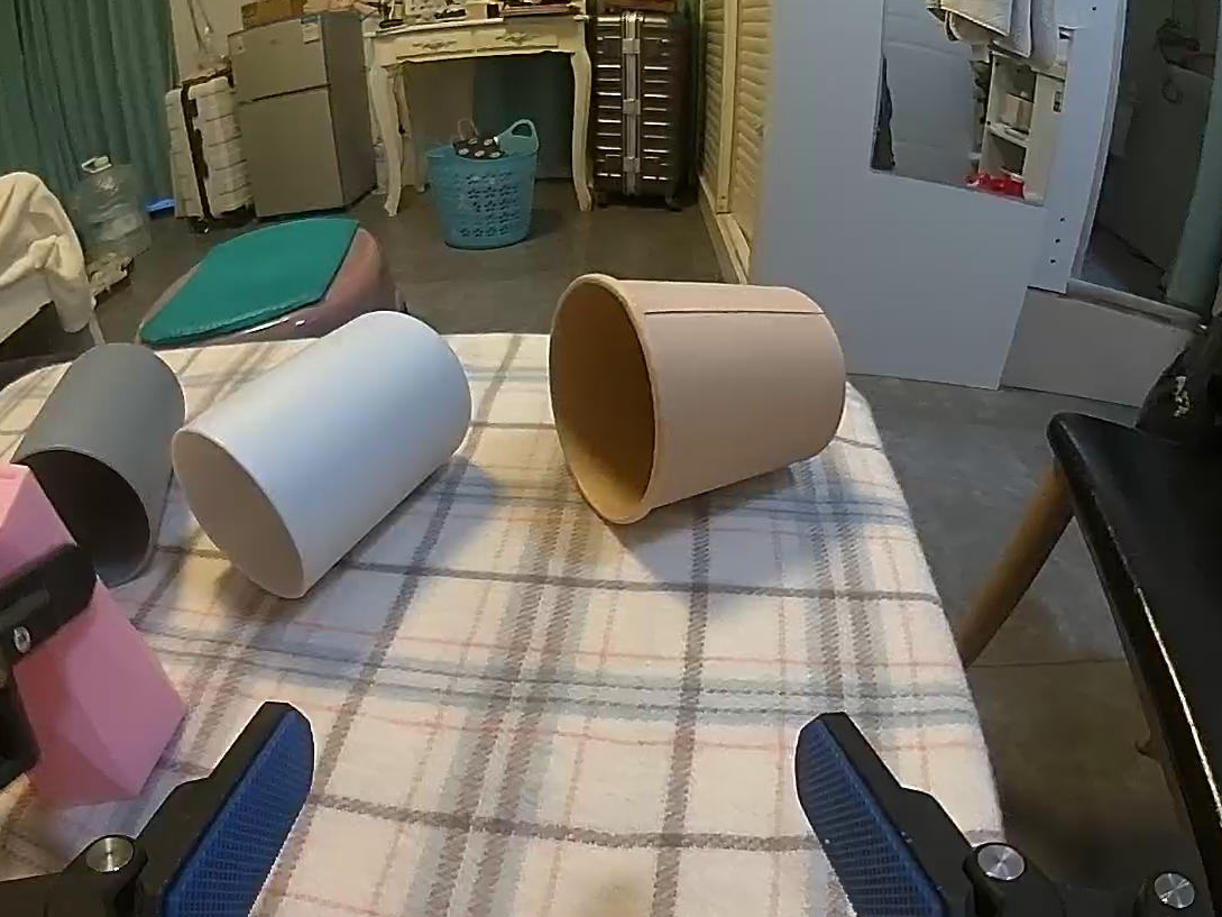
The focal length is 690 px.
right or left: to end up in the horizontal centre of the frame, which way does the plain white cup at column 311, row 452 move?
right
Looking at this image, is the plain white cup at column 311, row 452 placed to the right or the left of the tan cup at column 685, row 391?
left
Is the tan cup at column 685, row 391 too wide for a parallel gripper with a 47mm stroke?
yep
